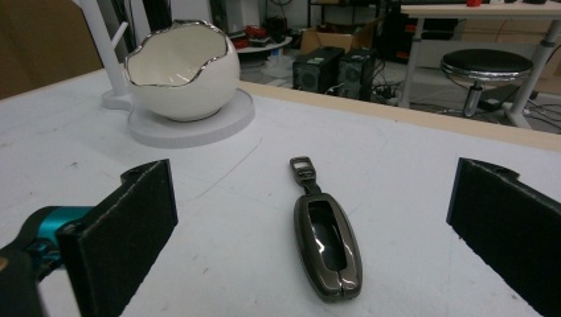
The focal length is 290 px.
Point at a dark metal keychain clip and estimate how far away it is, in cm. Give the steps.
Location: (328, 247)
Edge pixels: (296, 234), (349, 221)
Span in pixels = sqrt((349 - 296)^2 + (234 - 221)^2) = 55 px
True span ≈ 4.0 cm
Distance = focal length * true span / span in pixels = 290 * 4.0 / 55 = 21.1 cm
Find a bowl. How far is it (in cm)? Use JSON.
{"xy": [181, 66], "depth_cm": 39.6}
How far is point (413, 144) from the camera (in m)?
0.318
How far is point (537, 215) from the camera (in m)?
0.064
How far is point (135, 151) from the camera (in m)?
0.330
